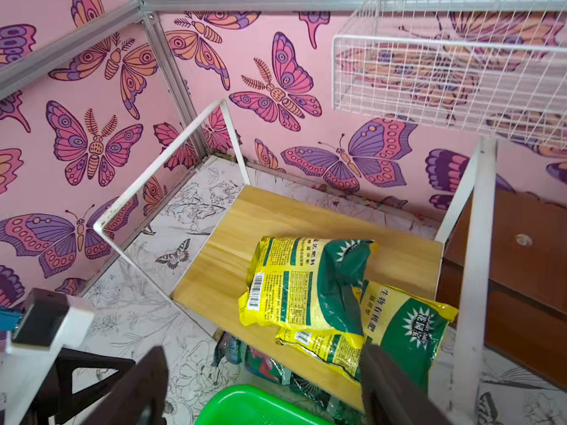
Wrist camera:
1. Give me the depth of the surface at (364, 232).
37.6 cm
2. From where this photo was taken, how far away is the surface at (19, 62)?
43.0 cm
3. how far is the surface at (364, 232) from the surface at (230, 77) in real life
47.8 cm
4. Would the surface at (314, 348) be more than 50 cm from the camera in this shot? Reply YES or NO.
NO
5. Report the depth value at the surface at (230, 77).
64.3 cm
